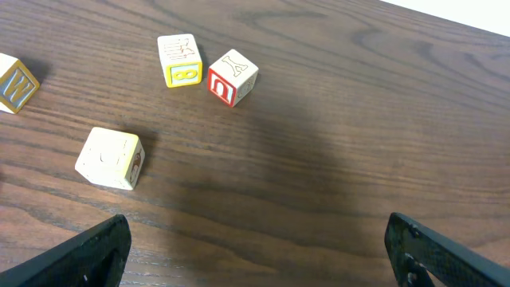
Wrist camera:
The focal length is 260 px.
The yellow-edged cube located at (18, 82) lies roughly 200 millimetres from the fingertips.
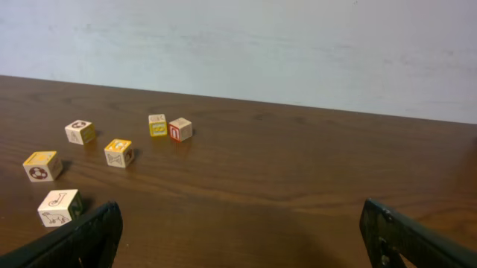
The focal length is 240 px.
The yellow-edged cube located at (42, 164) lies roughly 338 millimetres from the fingertips.
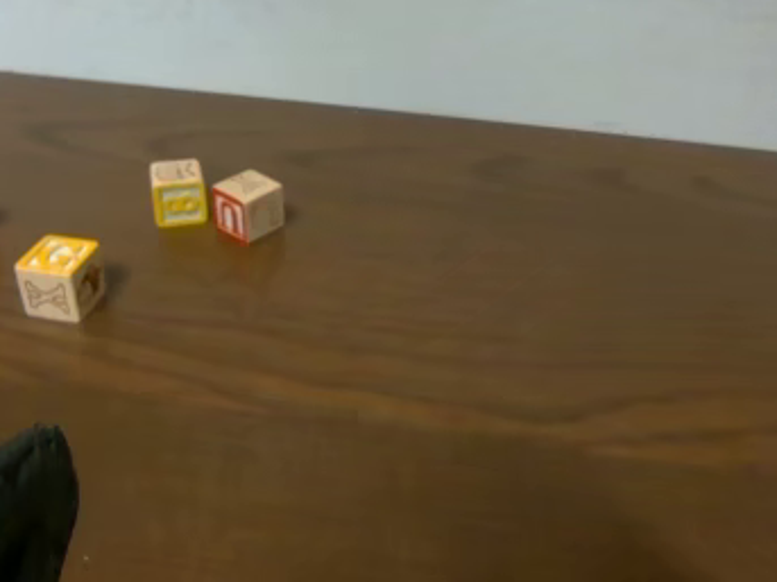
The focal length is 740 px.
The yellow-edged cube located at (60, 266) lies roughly 314 millimetres from the fingertips.
